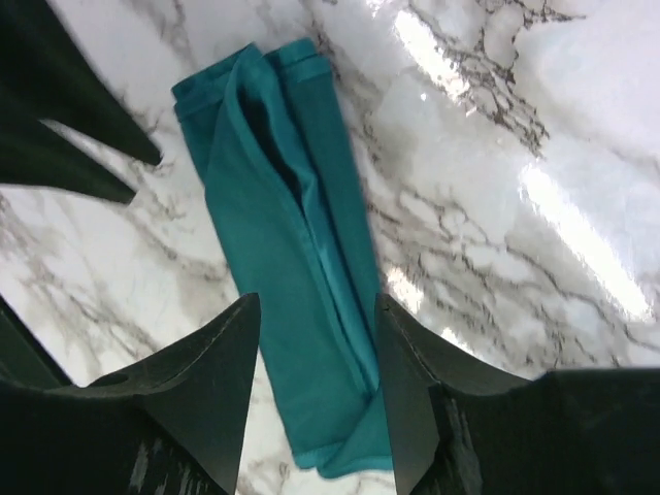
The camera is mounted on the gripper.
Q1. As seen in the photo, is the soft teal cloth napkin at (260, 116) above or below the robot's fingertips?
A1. above

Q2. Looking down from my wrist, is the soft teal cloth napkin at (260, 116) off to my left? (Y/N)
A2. Y

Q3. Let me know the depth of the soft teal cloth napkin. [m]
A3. 0.196 meters

